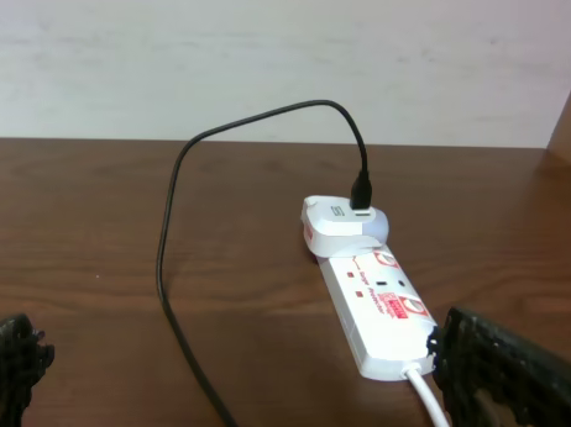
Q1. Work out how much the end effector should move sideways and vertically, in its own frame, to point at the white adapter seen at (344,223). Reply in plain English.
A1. To center the white adapter seen at (344,223) on the tool axis, the gripper moves 9.5 centimeters to the right and 8.6 centimeters down.

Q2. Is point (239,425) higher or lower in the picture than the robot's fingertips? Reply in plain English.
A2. In the picture, point (239,425) appears lower than the robot's fingertips.

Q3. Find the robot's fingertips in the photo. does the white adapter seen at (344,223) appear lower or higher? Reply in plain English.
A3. The white adapter seen at (344,223) is higher in the photo.

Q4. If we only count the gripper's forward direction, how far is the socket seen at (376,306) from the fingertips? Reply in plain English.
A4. Along the tool axis, the socket seen at (376,306) sits beyond the tool tip by 16.9 centimeters.

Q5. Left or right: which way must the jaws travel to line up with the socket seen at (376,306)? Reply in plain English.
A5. For alignment with the socket seen at (376,306), the direction of travel is right.

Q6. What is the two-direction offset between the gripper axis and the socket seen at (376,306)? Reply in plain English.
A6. To center the socket seen at (376,306) on the tool axis, the gripper moves 10.8 centimeters to the right and 12.4 centimeters down.

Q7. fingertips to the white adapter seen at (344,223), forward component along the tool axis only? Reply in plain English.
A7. Measured along the approach axis, the fingertips are short of the white adapter seen at (344,223) by 23.0 centimeters.

